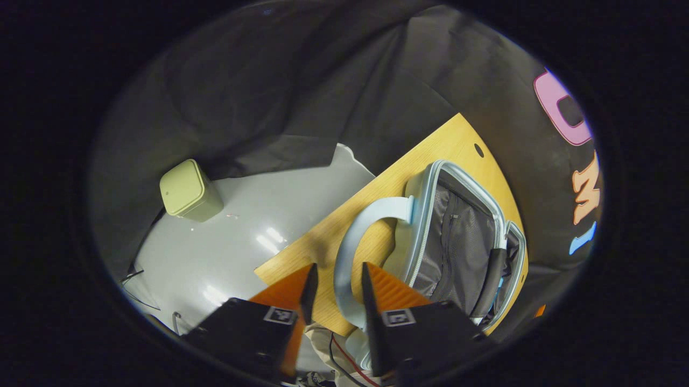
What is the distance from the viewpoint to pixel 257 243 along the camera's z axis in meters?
0.762

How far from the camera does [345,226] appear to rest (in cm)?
18.6

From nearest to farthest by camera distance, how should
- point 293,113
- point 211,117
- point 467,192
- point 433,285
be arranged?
point 433,285
point 467,192
point 211,117
point 293,113

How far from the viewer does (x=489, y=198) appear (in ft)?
0.709

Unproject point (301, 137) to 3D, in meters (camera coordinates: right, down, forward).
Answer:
(-0.191, -0.291, 0.689)

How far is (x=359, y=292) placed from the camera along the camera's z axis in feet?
0.510

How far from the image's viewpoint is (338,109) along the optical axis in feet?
2.076

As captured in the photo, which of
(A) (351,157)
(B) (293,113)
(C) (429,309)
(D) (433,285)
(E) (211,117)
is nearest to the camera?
(C) (429,309)

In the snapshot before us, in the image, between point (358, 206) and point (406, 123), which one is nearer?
point (358, 206)

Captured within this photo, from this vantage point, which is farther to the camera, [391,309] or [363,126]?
[363,126]

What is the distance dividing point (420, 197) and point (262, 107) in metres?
0.515

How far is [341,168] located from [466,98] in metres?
0.820

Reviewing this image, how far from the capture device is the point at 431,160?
29.3cm

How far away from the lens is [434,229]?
184 mm

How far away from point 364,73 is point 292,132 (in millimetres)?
396

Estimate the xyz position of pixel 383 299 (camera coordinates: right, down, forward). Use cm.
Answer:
(2.2, 6.9, 8.2)

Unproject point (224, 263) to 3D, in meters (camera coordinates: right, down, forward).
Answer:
(-0.617, 0.387, 0.657)

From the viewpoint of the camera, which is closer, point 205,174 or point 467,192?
point 467,192

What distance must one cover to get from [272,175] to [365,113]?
615mm

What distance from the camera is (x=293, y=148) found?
2.396 ft

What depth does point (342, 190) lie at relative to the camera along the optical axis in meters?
1.011

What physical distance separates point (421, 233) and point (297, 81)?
1.777ft
